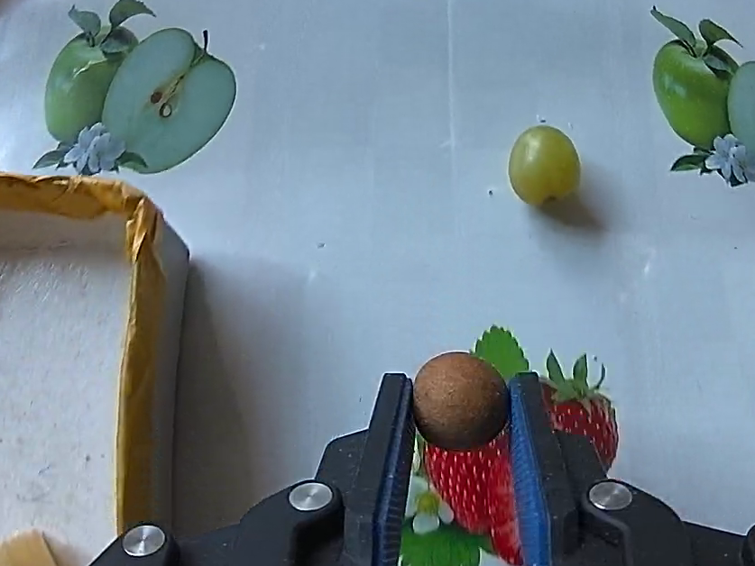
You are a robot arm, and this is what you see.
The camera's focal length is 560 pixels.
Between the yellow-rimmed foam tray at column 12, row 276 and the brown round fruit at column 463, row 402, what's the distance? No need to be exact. around 7 in
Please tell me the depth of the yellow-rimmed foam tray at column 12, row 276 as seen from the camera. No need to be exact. around 6 in
